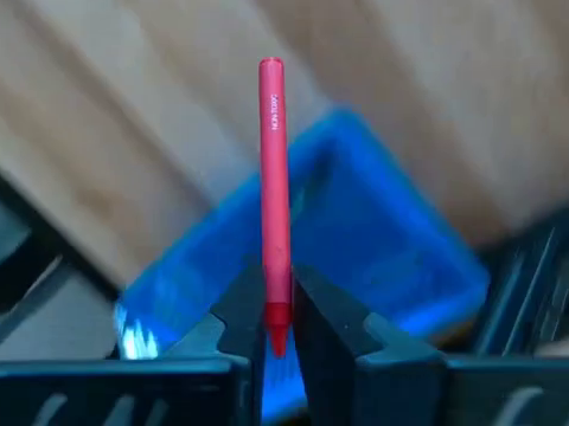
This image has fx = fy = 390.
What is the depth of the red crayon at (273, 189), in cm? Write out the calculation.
Actual span: about 8.1 cm
Edges: (269, 58), (280, 356)
Span in pixels = sqrt((280 - 269)^2 + (356 - 58)^2) = 298 px
Distance = focal length * actual span / span in pixels = 390 * 8.1 / 298 = 10.6 cm
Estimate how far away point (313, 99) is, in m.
0.206
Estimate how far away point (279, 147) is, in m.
0.106
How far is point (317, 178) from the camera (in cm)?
21.7
